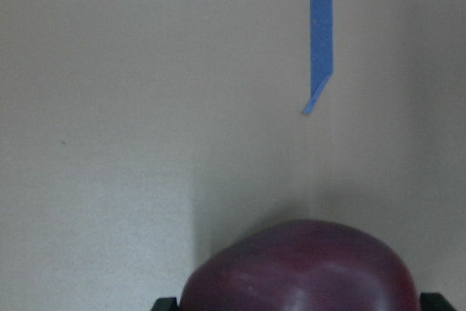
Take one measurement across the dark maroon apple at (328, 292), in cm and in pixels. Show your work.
Actual span: about 8.9 cm
Edges: (182, 292), (416, 292)
Span in the image = 416 - 182 = 234 px
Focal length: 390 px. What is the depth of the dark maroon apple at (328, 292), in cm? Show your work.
Depth = focal length * actual span / span in the image = 390 * 8.9 / 234 = 14.8 cm
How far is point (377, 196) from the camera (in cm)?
17.3
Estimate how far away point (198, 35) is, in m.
0.174
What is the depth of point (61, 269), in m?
0.174
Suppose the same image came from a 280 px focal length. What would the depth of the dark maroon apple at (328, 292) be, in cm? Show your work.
Depth = focal length * actual span / span in the image = 280 * 8.9 / 234 = 10.6 cm
